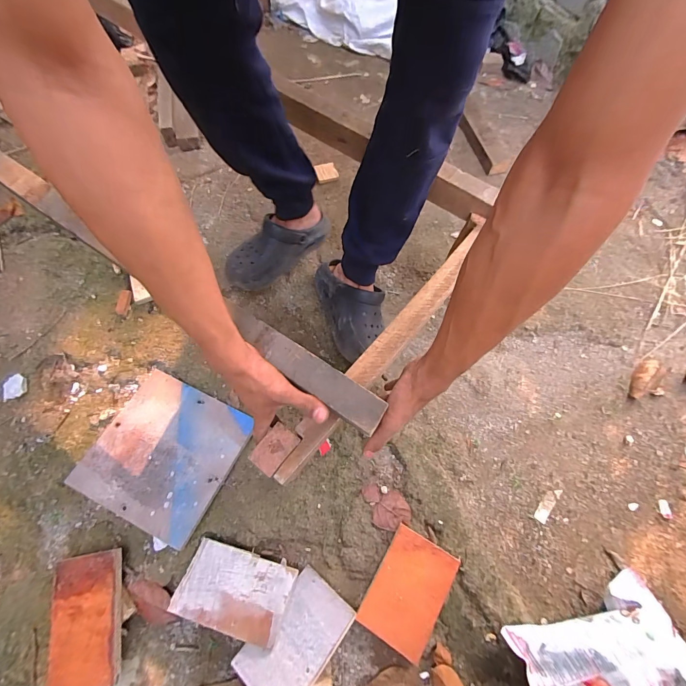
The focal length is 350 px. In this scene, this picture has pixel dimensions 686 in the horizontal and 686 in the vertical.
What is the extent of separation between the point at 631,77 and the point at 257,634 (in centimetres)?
72.2

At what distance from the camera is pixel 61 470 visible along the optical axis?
0.662 meters

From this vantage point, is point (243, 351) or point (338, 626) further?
point (338, 626)

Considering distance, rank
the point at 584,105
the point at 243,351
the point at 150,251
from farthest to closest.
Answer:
the point at 243,351
the point at 150,251
the point at 584,105

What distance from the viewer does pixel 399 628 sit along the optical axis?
56.2 cm

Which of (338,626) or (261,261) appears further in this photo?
(261,261)

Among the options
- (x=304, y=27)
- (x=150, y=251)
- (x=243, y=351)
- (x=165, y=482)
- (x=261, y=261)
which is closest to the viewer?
(x=150, y=251)

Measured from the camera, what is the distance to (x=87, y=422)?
700 mm

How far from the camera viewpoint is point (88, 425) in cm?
69.7

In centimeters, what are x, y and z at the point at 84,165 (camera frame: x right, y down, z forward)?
(-16.9, -11.6, 22.9)

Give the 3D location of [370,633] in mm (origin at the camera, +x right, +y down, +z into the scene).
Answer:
(46, 488, 587)

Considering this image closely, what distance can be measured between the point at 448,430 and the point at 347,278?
1.232ft

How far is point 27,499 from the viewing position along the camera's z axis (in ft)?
2.109

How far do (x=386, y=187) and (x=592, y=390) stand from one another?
0.619 meters

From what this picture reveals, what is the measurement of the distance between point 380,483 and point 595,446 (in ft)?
1.468

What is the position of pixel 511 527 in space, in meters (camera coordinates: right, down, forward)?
(0.312, 0.341, 0.649)

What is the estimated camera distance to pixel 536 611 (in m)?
0.590

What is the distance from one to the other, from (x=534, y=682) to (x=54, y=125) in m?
0.828

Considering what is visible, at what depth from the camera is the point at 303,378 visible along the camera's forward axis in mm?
428

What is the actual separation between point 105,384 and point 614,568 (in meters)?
1.036

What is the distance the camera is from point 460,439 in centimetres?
70.7

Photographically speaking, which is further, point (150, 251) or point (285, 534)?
point (285, 534)

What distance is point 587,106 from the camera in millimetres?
181
